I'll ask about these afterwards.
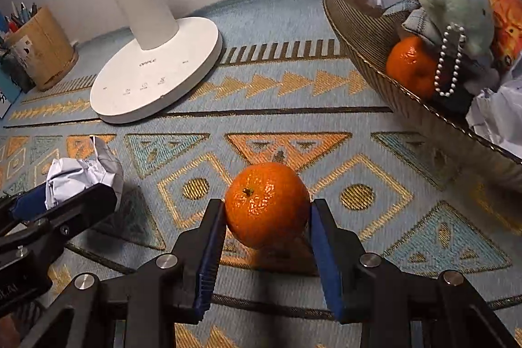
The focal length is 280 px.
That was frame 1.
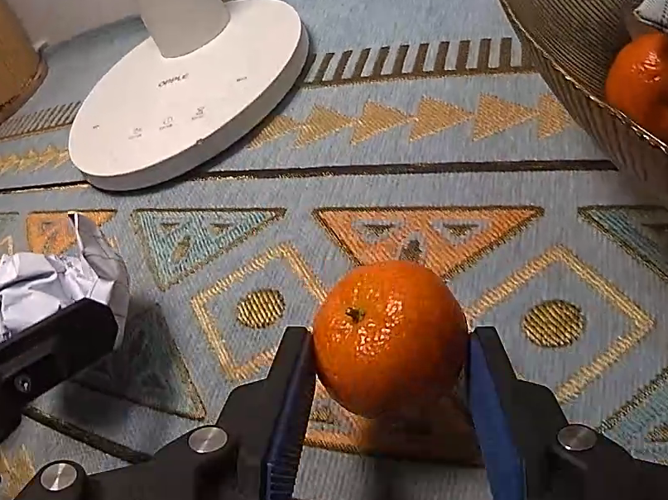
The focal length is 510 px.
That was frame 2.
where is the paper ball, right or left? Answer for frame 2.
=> Left
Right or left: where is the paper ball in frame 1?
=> Left
